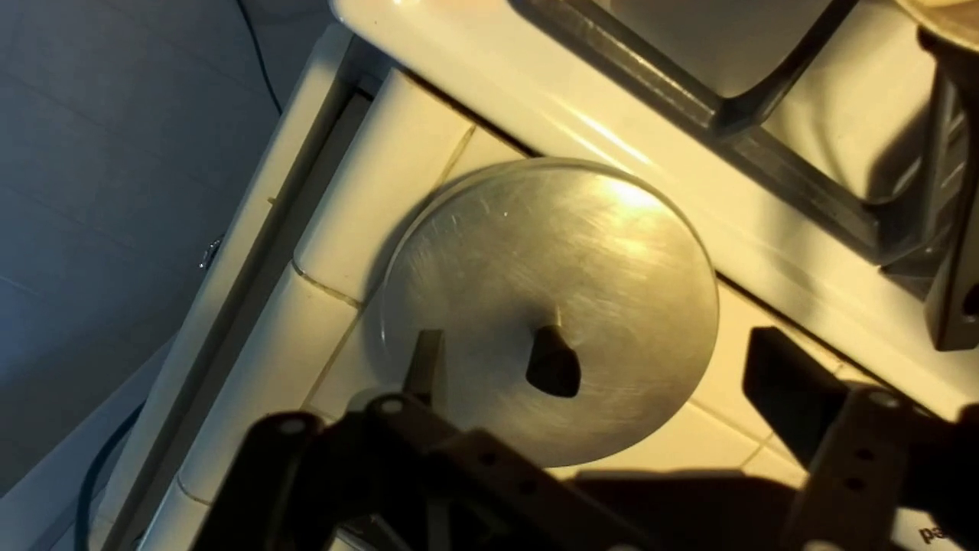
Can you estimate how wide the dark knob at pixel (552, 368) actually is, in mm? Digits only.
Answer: 20
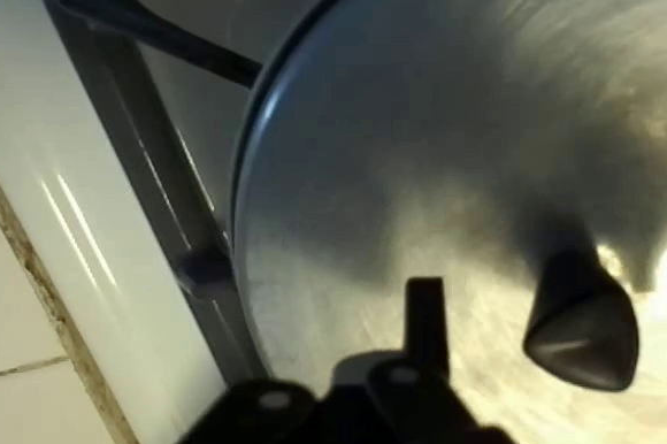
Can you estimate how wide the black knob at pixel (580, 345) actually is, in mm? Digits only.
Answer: 20
